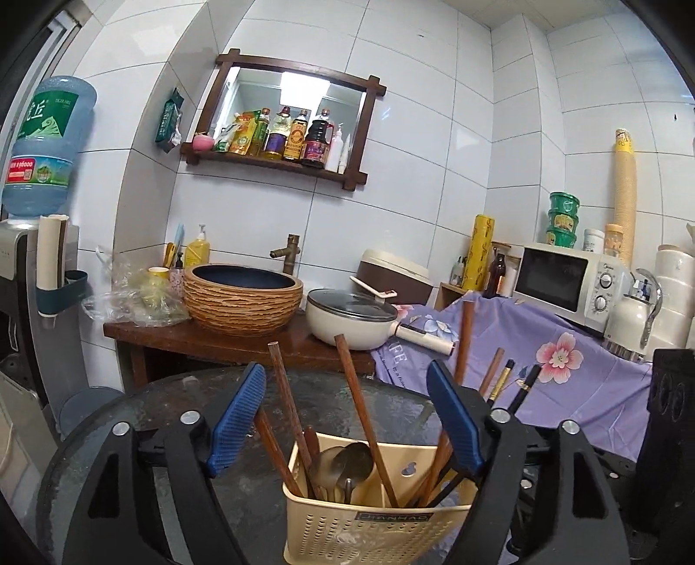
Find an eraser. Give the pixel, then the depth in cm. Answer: I don't see any eraser in this image.
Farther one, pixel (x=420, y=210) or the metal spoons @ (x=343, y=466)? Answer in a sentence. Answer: That's pixel (x=420, y=210).
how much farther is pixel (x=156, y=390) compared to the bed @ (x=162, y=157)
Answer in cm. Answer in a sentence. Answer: I'd need a view that shows the bed, and this one doesn't.
